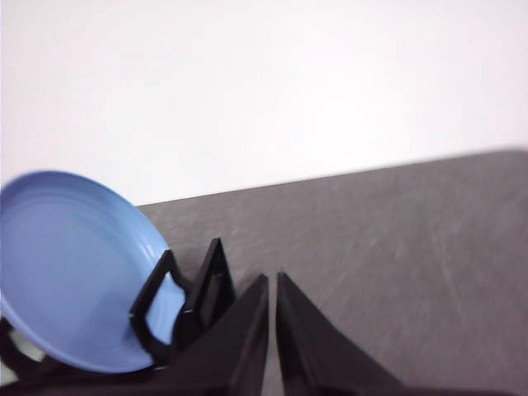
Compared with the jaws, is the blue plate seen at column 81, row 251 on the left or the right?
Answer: left
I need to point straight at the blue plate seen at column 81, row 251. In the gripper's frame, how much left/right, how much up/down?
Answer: left by 0.180 metres, then down by 0.105 metres
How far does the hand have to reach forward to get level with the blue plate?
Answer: around 0.209 metres
